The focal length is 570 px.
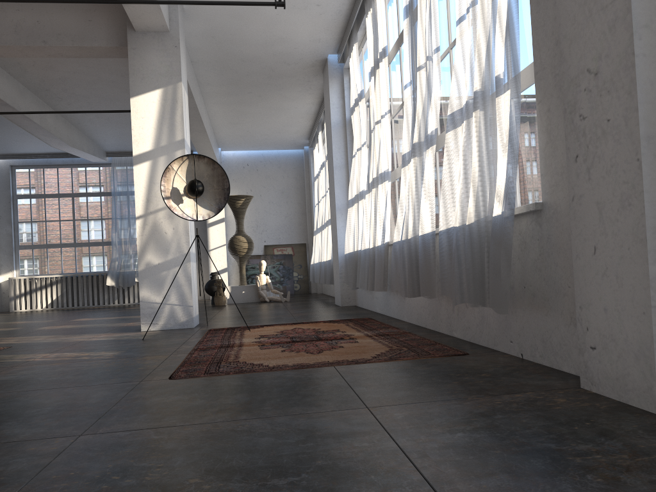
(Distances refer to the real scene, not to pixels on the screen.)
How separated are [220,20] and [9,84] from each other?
3.99 metres

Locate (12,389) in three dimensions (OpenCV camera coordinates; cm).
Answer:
(-192, 74, 320)

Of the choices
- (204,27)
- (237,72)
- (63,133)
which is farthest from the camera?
(63,133)

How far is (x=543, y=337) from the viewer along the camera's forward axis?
3020 mm

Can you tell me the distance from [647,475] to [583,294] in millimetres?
1061

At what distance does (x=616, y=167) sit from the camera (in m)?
2.14

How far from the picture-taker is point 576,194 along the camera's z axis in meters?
2.41

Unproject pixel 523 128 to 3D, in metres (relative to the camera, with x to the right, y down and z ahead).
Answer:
(1.02, -0.77, 3.37)

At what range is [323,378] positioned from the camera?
9.86 ft

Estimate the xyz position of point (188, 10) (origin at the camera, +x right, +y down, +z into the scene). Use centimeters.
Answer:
(-208, -314, 719)

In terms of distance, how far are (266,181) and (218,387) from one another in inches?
516

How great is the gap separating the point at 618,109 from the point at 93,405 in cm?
259

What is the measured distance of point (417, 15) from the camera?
4.99 metres

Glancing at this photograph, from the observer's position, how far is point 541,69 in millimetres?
2895

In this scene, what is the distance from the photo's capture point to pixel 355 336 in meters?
4.80

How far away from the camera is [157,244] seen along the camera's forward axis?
21.5ft

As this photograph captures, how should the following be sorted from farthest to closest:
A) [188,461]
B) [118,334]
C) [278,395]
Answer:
[118,334] > [278,395] > [188,461]

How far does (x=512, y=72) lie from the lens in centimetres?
306

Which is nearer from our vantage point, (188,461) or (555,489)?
(555,489)

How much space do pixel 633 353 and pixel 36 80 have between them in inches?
397

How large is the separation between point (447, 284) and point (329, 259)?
6.96 m

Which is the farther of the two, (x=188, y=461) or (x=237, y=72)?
(x=237, y=72)
